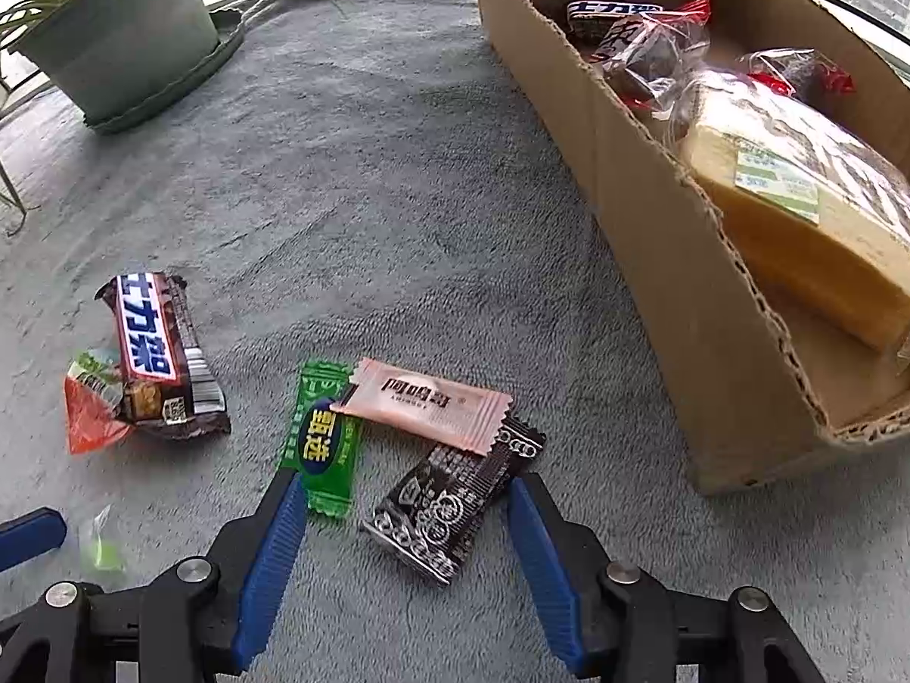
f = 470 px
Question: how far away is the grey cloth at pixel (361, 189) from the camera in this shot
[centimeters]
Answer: 17.7 cm

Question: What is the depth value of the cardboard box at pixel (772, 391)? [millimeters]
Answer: 65 mm

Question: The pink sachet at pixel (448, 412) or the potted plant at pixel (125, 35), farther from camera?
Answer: The potted plant

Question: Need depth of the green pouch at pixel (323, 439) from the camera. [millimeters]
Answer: 134 mm

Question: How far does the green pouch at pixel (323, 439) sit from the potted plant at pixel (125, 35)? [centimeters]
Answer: 28.3 cm

